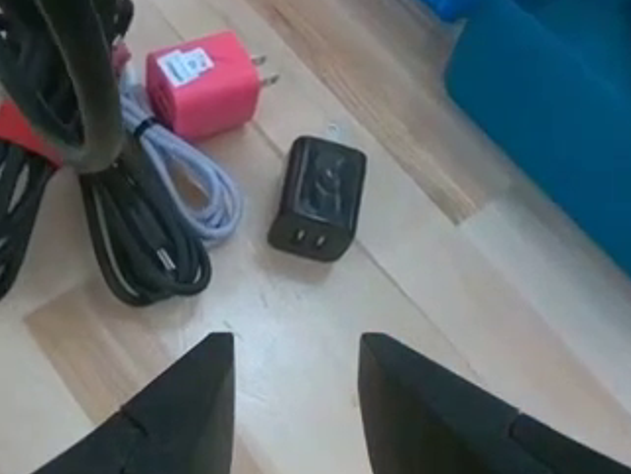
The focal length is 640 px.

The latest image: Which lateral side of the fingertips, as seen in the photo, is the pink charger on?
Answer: Left
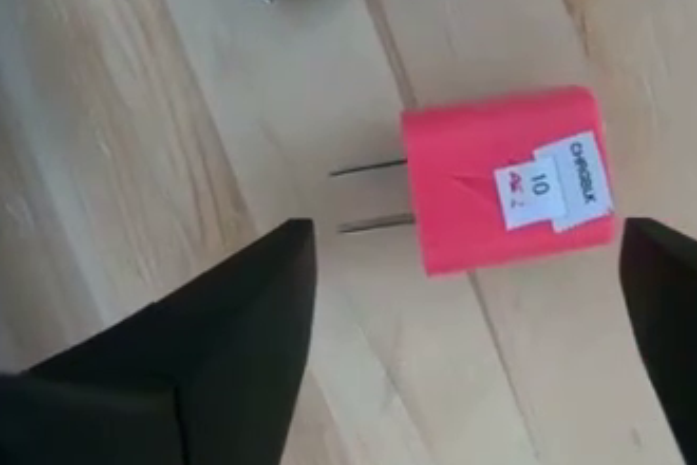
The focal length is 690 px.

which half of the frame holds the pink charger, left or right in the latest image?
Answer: Right
